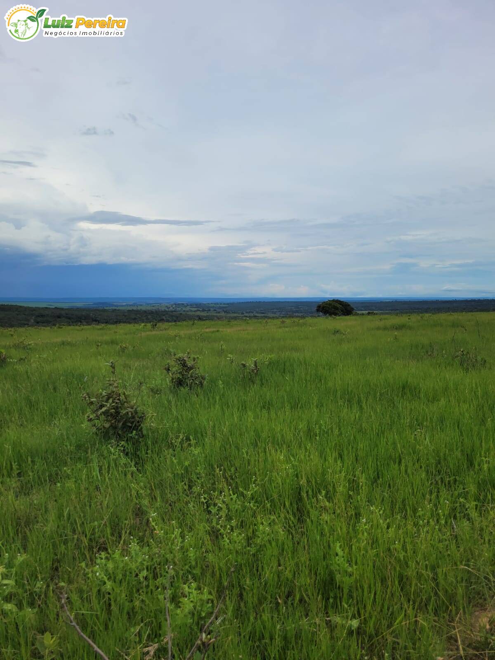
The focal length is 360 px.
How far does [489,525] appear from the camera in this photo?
2.71 metres

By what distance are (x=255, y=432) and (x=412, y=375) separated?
4009mm

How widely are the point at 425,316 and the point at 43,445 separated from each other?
2551 cm

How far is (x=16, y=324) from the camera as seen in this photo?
43.6m

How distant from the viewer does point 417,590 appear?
222 cm

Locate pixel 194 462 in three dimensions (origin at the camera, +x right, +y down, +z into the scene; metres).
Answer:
(-0.55, 1.38, 3.79)

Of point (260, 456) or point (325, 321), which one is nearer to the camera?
point (260, 456)

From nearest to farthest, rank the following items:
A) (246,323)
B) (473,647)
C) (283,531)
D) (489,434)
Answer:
(473,647)
(283,531)
(489,434)
(246,323)

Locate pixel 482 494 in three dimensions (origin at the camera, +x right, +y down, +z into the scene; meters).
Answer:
(2.02, 1.42, 3.11)

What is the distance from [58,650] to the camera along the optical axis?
191 centimetres

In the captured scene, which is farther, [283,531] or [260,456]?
[260,456]

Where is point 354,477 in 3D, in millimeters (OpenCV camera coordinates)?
(1026, 1409, 3471)

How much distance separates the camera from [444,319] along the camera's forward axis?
818 inches

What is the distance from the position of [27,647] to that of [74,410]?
13.7 ft

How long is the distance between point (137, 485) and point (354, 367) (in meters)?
5.81

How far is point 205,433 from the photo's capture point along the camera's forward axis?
4.53 metres

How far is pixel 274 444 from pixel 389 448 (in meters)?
1.23

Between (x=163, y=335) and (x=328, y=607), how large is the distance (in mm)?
16073

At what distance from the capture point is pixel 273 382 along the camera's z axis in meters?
6.96

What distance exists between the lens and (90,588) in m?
2.32

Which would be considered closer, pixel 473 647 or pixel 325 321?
pixel 473 647

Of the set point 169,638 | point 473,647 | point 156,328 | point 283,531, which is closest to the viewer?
point 169,638

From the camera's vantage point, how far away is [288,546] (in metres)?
2.53
